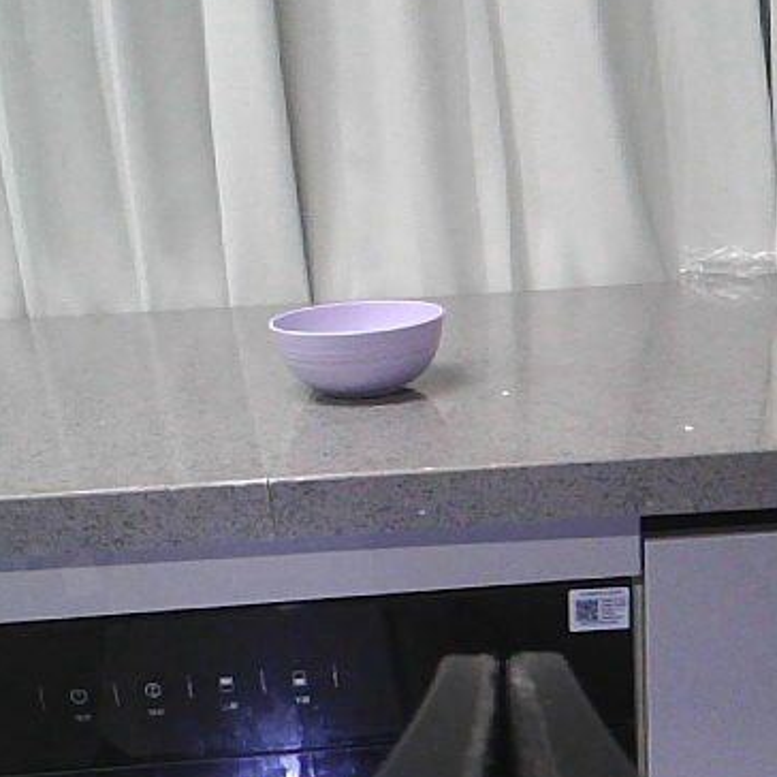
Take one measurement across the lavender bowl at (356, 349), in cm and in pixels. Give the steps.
Actual size ≈ 11.4 cm
Opposite edges: (280, 349), (436, 349)
Size in pixels = 436 - 280 = 156 px
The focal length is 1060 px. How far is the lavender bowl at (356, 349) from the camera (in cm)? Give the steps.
Depth = focal length × actual size / size in pixels = 1060 × 11.4 / 156 = 77.5 cm
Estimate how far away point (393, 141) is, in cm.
120.5
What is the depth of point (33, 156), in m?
1.207
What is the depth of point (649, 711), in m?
0.718
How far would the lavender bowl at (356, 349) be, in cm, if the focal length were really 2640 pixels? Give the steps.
Depth = focal length × actual size / size in pixels = 2640 × 11.4 / 156 = 192.9 cm
